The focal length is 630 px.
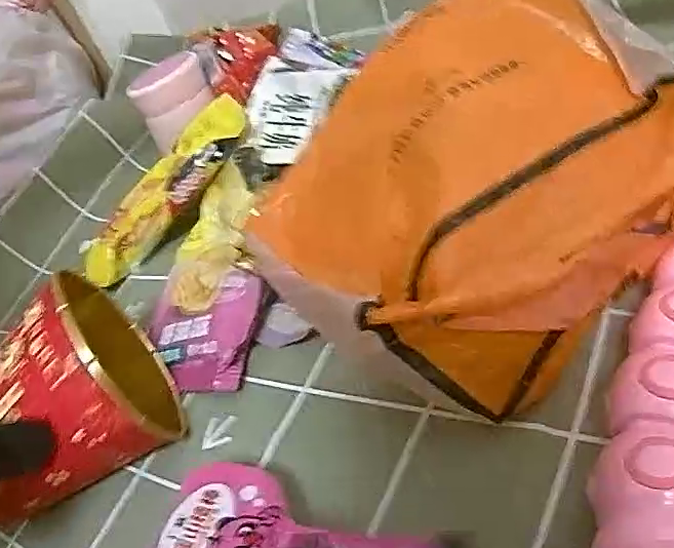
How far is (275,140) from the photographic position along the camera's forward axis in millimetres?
305

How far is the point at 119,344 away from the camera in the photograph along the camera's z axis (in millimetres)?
249

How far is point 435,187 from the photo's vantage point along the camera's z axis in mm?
175

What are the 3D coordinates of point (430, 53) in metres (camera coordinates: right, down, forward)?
(0.030, -0.075, 0.204)

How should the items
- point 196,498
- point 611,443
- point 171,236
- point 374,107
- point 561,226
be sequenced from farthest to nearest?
point 171,236 → point 374,107 → point 196,498 → point 561,226 → point 611,443

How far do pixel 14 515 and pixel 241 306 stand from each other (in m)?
0.12

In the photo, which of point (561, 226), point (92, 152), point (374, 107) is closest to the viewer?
point (561, 226)

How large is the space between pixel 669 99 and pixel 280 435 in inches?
6.82

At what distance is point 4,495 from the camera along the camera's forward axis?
20.2 centimetres

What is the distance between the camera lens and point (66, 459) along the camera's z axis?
0.20 metres

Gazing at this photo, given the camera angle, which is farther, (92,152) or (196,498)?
(92,152)

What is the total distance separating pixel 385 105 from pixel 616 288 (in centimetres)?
9.2

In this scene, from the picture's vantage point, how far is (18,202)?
37.5 cm

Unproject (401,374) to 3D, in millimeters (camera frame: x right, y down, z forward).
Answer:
(18, 28, 179)

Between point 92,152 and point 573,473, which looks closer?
point 573,473

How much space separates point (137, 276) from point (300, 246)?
0.534ft

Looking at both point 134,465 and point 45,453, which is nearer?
point 45,453

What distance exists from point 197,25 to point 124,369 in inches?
12.44

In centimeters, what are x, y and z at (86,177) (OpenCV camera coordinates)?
(-16.9, -7.1, 40.6)

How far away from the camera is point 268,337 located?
24.9cm

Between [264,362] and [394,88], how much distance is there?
11.1 cm

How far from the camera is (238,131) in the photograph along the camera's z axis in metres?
0.32

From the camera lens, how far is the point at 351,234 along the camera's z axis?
0.19m
